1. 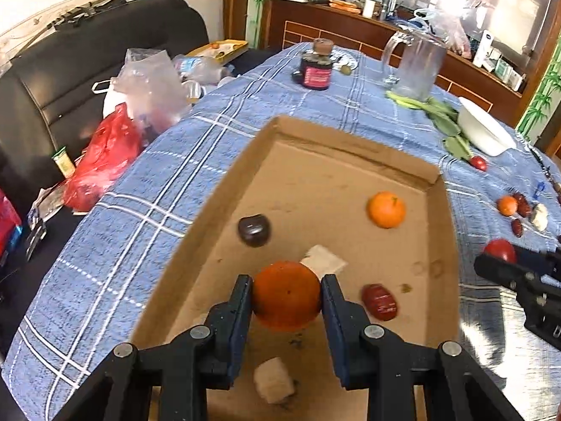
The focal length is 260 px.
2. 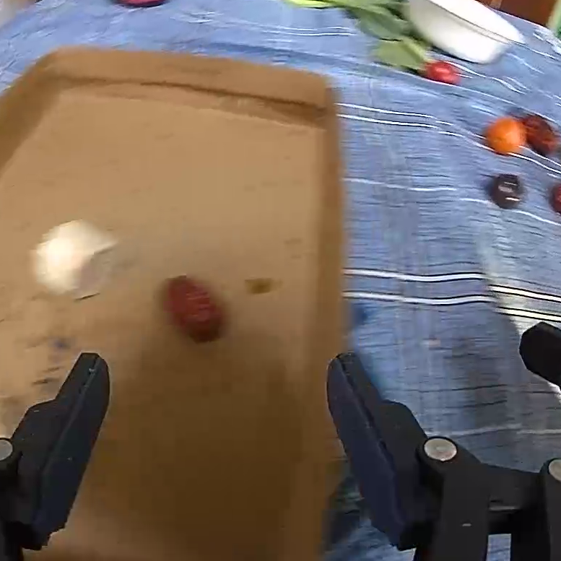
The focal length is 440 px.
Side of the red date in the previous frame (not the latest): right.
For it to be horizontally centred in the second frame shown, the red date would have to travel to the right.
